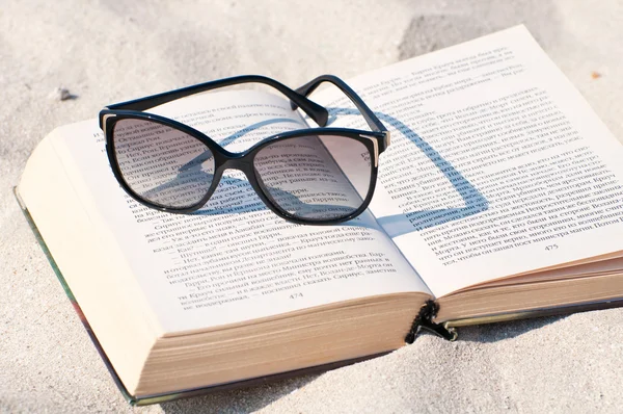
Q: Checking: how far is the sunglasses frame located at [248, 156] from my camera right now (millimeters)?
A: 576 mm
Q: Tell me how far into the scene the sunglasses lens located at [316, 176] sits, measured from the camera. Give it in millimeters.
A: 591 mm
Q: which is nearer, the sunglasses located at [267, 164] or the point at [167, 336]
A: the point at [167, 336]
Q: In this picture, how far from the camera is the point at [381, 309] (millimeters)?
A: 538 mm
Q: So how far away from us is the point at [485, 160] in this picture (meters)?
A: 0.614 m
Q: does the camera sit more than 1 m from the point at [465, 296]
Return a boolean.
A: false
